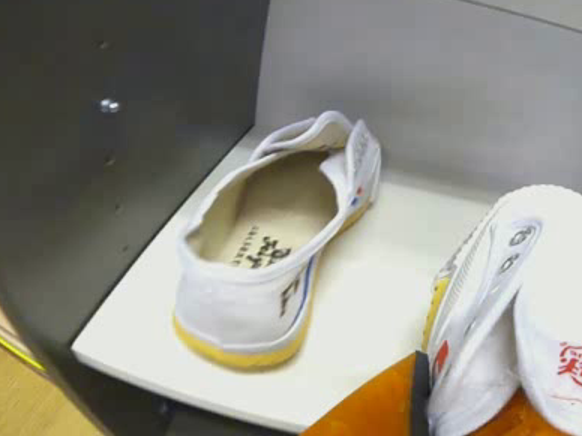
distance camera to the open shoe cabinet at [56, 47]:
16 cm
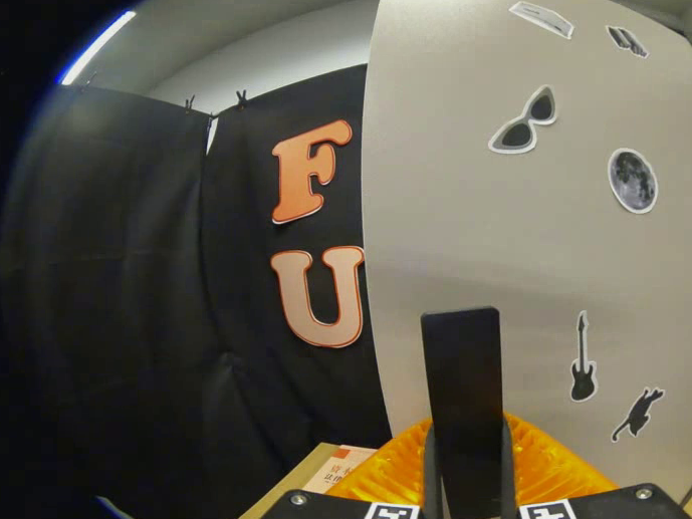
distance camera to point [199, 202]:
107 cm
